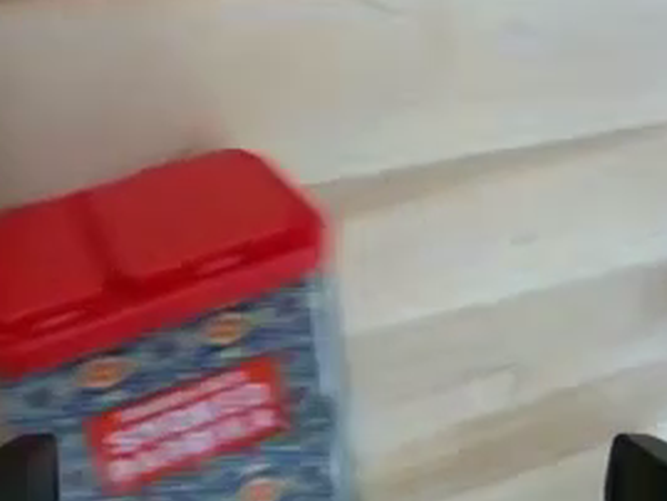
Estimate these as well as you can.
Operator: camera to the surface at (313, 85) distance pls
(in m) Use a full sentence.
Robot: In this image, the depth of the surface at (313, 85) is roughly 0.176 m.
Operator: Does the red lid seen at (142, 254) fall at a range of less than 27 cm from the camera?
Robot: Yes
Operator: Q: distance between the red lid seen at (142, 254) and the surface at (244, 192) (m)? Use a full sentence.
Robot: The direct distance between the red lid seen at (142, 254) and the surface at (244, 192) works out to 0.024 m.
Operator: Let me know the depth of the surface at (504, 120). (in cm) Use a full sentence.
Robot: The camera sees the surface at (504, 120) at a depth of 20.4 cm.
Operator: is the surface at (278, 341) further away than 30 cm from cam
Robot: No
